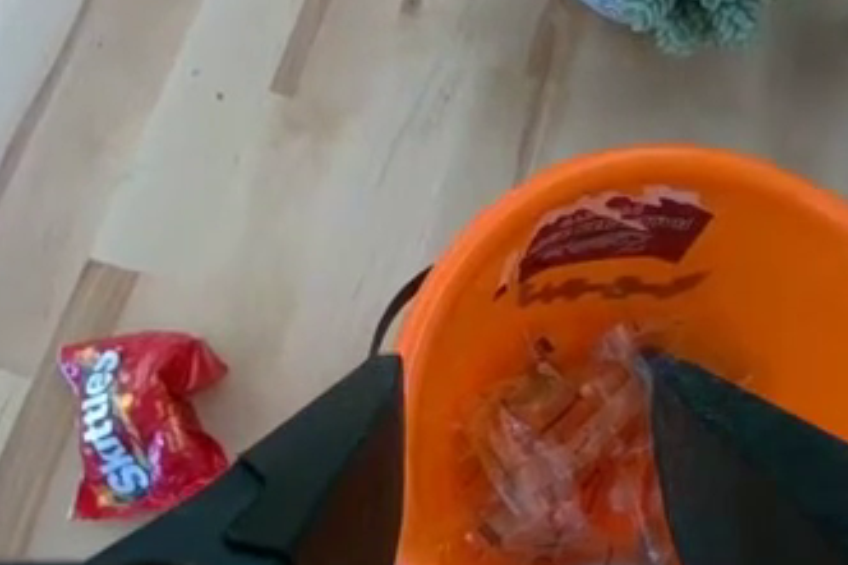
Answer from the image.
Which horizontal and vertical shift centers the end effector on the crinkled red candy packet?
0.122 m left; 0.119 m down.
Along the line the hand is pointing, how far ahead of the fingertips does the crinkled red candy packet lie?
Around 0.160 m.
Would moving the gripper 0.24 m in its pointing direction leave it still before the orange bowl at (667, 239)?
No.
